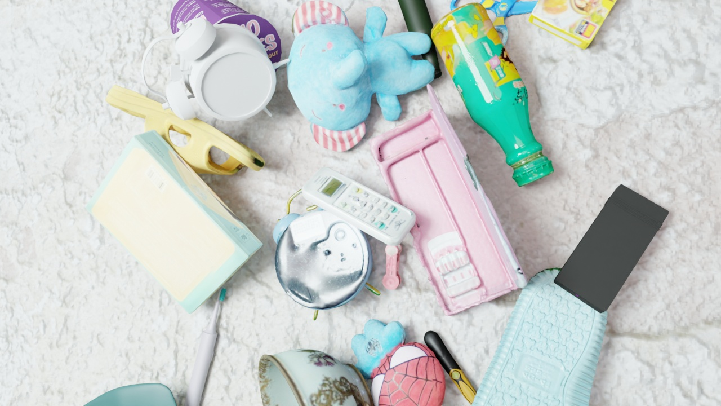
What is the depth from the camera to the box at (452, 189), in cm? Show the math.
Opposite edges: (427, 85), (522, 288)
Real span parallel to the image plane ~ 24.6 cm
Span in pixels = sqrt((522 - 427)**2 + (288 - 85)**2) = 224 px
Focal length ~ 520 px
Depth = focal length * real span / span in pixels = 520 * 24.6 / 224 = 57.1 cm
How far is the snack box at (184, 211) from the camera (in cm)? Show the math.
Opposite edges: (116, 162), (230, 277)
Real span parallel to the image plane ~ 20.1 cm
Span in pixels = sqrt((230 - 116)**2 + (277 - 162)**2) = 162 px
Depth = focal length * real span / span in pixels = 520 * 20.1 / 162 = 64.5 cm
